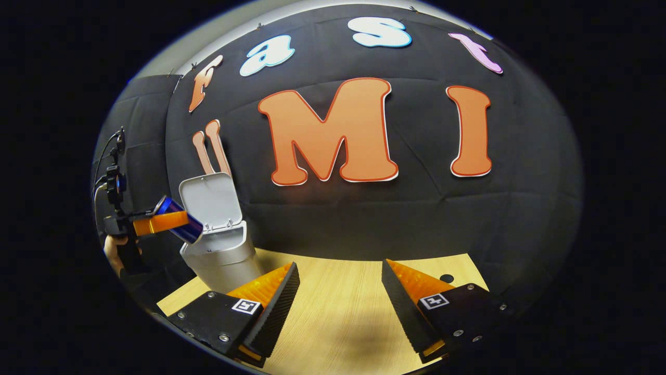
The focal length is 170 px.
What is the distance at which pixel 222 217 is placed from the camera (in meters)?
0.514

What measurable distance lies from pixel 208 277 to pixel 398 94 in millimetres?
822

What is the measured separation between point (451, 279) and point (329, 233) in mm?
553

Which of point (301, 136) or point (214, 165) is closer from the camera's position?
point (301, 136)

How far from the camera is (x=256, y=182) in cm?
59.0

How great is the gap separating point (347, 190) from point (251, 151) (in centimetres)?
37.9

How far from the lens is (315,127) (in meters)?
0.454

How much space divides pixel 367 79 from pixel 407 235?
604 millimetres

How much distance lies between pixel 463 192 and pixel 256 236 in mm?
897

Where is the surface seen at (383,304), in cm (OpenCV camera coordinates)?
(16.1, 42.1, 42.1)

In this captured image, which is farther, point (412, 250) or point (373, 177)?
point (412, 250)

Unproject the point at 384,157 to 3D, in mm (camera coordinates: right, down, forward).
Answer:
(142, -116, 462)

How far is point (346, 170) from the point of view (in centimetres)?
49.8

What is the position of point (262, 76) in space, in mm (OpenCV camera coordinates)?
(-259, -470, 417)

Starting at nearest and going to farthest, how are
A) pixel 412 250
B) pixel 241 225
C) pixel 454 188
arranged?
pixel 454 188 < pixel 241 225 < pixel 412 250

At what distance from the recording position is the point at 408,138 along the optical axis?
1.417 ft

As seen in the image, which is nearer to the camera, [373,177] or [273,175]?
[373,177]

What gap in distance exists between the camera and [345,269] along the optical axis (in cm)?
63.5

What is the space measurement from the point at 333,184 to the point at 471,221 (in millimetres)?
567

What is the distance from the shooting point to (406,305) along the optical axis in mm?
78

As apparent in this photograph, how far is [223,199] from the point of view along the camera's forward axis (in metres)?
0.506

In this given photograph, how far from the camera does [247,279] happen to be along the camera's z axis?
0.393 m

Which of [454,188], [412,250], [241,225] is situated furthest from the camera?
[412,250]
